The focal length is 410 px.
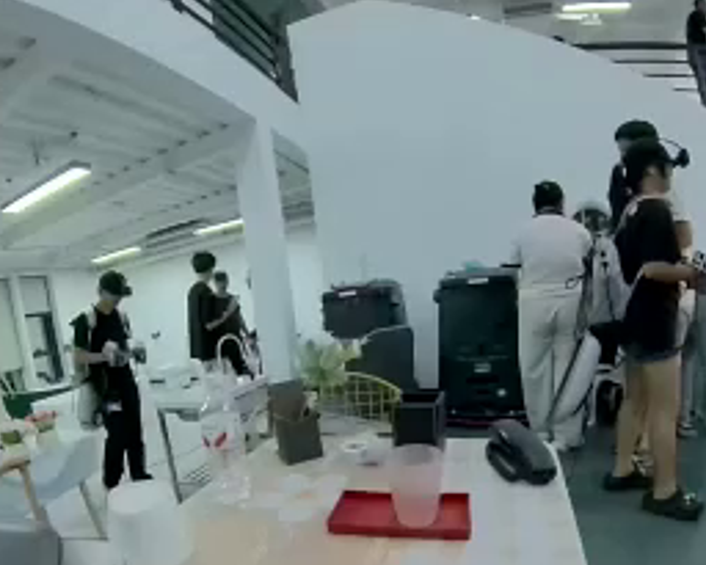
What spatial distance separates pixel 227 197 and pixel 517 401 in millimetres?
3553

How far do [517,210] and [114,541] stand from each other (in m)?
3.393

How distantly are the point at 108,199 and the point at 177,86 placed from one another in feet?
6.861

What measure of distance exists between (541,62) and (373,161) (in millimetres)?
1589

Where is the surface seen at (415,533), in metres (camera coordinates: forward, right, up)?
(0.476, 0.092, -0.315)

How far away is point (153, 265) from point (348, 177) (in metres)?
2.527

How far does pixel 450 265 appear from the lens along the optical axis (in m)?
3.323

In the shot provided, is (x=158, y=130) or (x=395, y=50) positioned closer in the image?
(x=158, y=130)

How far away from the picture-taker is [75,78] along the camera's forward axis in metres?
2.092

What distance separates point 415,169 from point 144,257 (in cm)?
319.6

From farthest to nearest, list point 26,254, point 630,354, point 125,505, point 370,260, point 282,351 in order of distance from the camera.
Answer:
point 26,254 > point 370,260 > point 282,351 > point 630,354 > point 125,505

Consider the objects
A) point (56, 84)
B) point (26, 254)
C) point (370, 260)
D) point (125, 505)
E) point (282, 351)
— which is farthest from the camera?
point (26, 254)

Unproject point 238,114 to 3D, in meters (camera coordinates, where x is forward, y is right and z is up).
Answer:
(2.791, -0.729, 1.165)

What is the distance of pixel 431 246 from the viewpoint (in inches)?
132.60

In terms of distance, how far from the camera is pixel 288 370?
2.875 meters

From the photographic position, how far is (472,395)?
278.1cm

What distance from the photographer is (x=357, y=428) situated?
3.671 ft

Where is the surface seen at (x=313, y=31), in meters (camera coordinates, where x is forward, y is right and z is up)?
(3.750, -0.286, 2.303)

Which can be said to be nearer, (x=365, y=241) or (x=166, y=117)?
(x=166, y=117)

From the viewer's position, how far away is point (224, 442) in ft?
1.975

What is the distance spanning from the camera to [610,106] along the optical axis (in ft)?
10.511

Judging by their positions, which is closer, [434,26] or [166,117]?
[166,117]

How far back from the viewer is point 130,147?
10.520 ft
